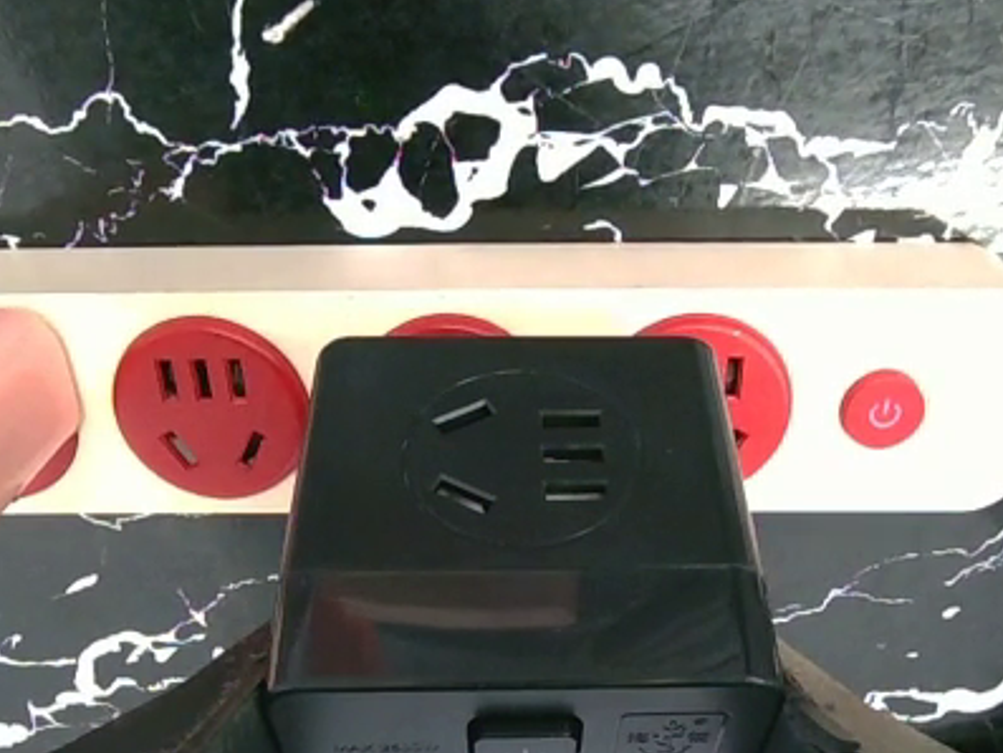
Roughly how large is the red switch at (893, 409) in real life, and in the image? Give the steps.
Real size: about 1.5 cm
Endpoints: (842, 409), (923, 409)
Size in the image = 923 - 842 = 81 px
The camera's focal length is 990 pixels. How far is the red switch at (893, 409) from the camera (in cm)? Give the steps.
Depth = focal length * real size / size in the image = 990 * 1.5 / 81 = 18.3 cm
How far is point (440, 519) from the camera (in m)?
0.12
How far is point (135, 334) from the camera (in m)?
0.18
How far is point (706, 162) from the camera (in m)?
0.19
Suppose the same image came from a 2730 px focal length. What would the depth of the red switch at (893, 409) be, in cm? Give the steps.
Depth = focal length * real size / size in the image = 2730 * 1.5 / 81 = 50.6 cm
